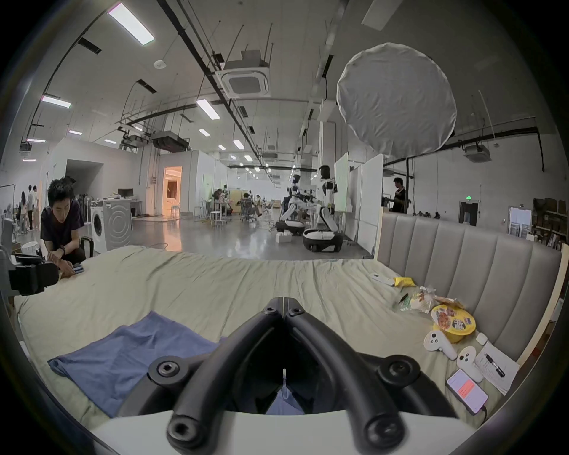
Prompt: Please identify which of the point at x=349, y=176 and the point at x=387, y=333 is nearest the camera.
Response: Of the point at x=349, y=176 and the point at x=387, y=333, the camera is closer to the point at x=387, y=333.

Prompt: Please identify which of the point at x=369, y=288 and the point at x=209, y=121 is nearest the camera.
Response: Of the point at x=369, y=288 and the point at x=209, y=121, the camera is closer to the point at x=369, y=288.

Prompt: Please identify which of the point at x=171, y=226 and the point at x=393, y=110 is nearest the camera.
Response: Of the point at x=171, y=226 and the point at x=393, y=110, the camera is closer to the point at x=393, y=110.

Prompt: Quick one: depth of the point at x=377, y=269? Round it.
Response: In this image, the depth of the point at x=377, y=269 is roughly 35 inches.

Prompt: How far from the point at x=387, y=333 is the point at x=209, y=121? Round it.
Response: The distance from the point at x=209, y=121 to the point at x=387, y=333 is 318 inches.

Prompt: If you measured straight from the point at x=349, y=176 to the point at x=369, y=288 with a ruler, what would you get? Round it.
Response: The point at x=349, y=176 and the point at x=369, y=288 are 155 inches apart.

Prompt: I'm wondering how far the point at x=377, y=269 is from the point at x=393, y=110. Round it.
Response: The distance from the point at x=393, y=110 to the point at x=377, y=269 is 41 inches.

